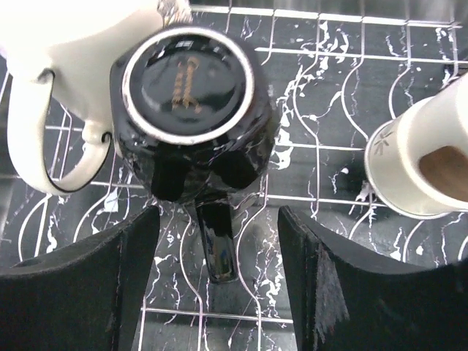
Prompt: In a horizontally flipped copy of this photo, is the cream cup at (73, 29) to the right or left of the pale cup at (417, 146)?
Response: right

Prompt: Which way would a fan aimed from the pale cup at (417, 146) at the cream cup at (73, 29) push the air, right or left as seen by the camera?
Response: left

